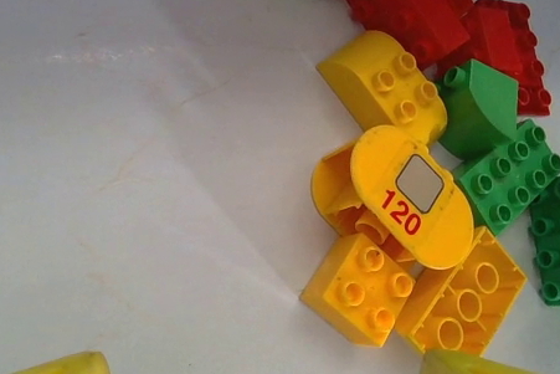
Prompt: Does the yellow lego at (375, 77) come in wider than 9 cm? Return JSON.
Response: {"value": false}

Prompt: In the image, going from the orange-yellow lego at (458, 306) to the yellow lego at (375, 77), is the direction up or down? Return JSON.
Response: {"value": "up"}

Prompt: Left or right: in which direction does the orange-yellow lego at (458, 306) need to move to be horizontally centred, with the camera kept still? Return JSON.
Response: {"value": "left"}

